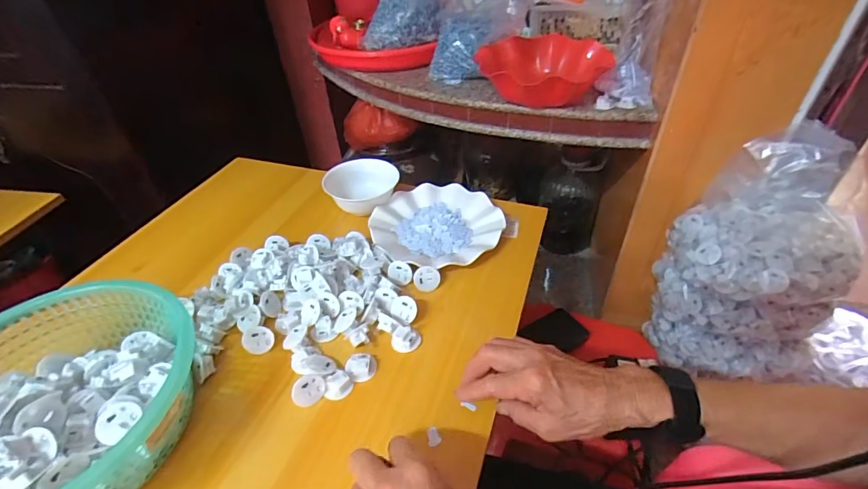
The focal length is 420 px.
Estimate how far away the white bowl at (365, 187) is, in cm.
67.4
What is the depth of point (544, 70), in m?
0.71
